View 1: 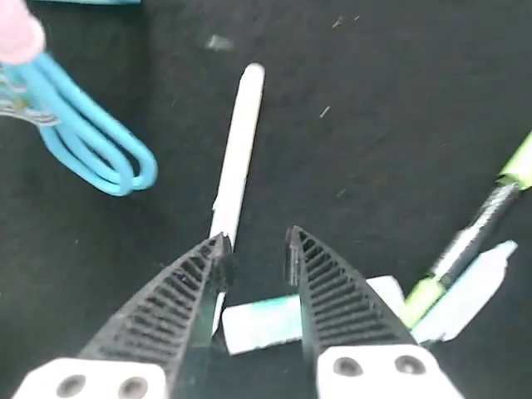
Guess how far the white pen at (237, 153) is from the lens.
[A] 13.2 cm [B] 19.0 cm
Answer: B
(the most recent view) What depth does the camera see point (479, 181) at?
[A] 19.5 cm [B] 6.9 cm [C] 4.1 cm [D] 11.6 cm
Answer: A
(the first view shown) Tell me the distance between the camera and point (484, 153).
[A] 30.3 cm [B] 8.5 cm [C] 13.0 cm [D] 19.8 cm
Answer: D
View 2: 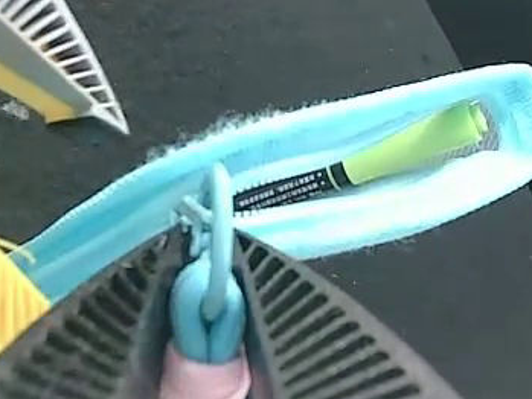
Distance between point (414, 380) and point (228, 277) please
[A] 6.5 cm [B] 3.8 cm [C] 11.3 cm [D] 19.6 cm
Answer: B
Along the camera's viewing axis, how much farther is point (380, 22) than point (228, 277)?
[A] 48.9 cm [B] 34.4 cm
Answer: B
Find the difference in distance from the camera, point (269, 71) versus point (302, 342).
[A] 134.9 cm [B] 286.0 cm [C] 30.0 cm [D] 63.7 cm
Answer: C
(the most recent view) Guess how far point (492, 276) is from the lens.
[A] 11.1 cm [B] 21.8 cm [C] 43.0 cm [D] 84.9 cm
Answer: C
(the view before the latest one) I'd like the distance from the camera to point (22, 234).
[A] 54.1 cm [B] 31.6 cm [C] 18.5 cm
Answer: C
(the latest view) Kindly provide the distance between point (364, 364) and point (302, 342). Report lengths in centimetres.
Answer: 1.0 cm
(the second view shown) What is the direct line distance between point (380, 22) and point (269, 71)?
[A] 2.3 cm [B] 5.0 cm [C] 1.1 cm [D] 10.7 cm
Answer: D
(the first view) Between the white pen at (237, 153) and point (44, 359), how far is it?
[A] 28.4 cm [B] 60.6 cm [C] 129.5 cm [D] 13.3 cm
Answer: D
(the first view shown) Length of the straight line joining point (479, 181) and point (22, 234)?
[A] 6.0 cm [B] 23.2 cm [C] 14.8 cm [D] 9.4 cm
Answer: B
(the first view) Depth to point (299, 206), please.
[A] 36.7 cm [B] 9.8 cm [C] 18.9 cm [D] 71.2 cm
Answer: C
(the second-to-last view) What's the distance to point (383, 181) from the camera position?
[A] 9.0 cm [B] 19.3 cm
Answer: B
